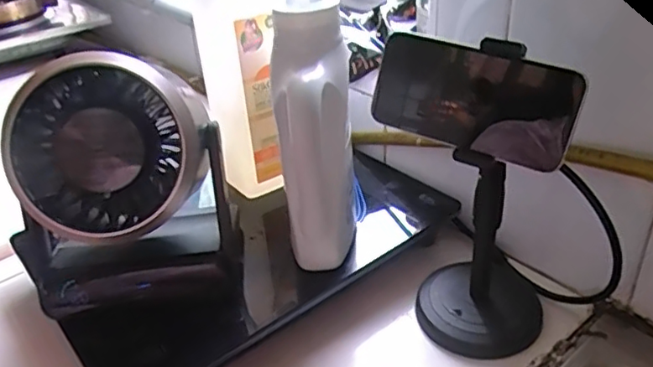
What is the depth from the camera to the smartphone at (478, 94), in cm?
40.7
